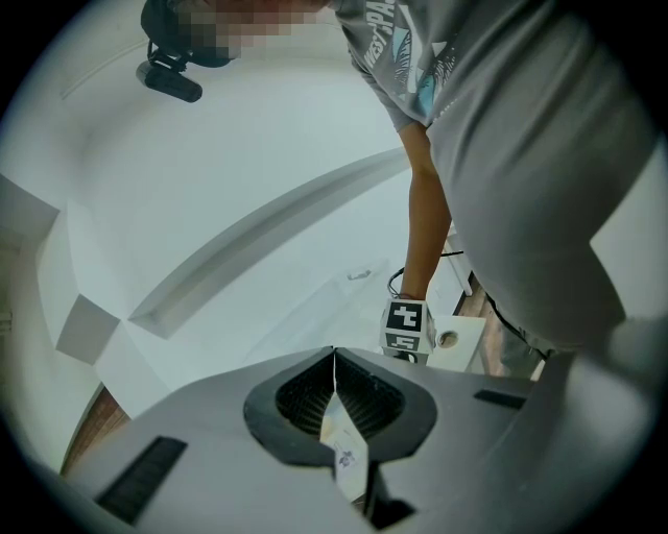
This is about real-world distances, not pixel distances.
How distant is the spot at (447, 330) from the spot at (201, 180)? ~1057 mm
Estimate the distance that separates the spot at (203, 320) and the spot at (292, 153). ~893 mm
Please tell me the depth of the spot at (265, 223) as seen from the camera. ~732 mm
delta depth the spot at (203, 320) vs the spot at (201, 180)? ~75 mm
